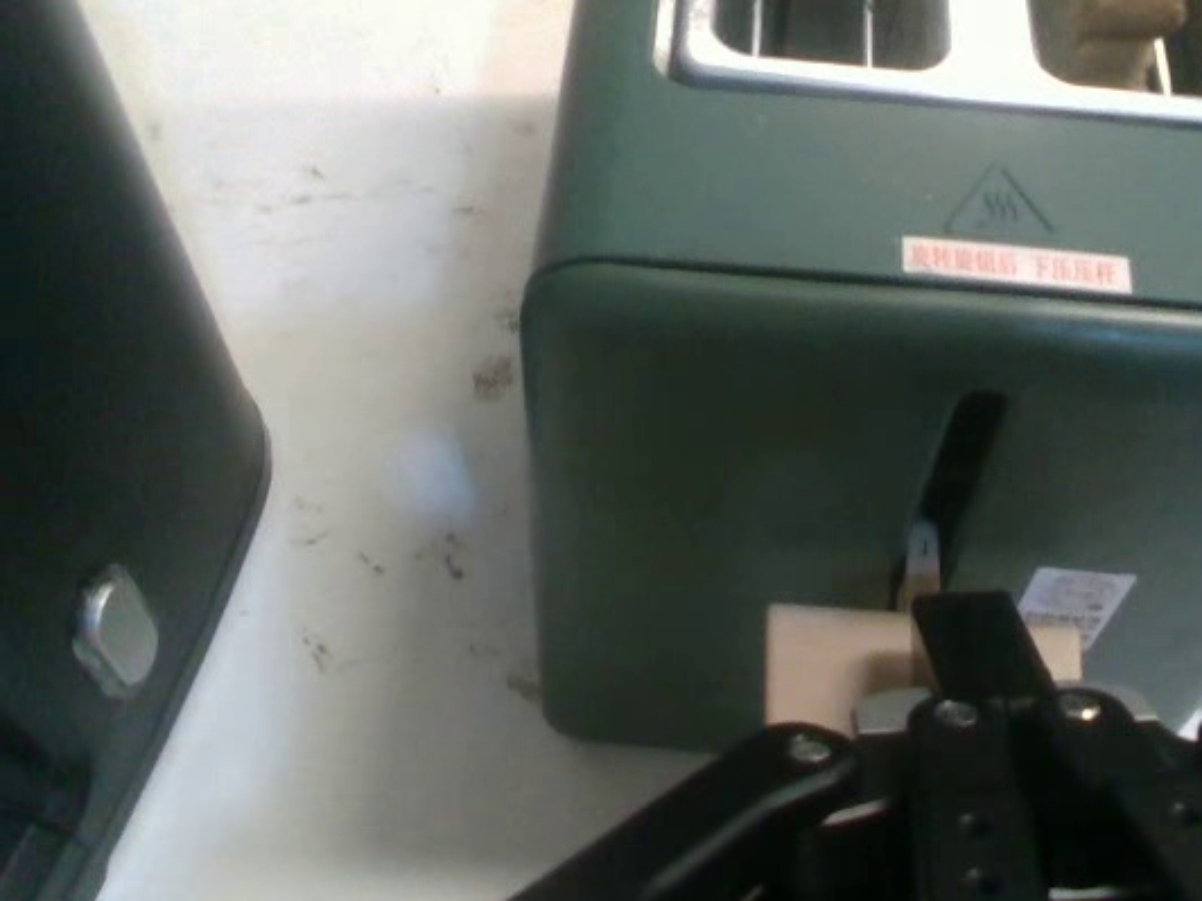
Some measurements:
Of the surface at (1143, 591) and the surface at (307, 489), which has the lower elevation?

surface at (307, 489)

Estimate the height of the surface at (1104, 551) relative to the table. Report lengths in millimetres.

106

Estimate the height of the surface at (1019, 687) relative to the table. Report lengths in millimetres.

153

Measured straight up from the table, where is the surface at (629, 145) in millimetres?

157

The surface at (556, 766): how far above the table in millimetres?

0

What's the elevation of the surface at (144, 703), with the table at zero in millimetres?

18

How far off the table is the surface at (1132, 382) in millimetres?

149

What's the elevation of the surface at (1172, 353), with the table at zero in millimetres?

153

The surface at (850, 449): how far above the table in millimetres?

129

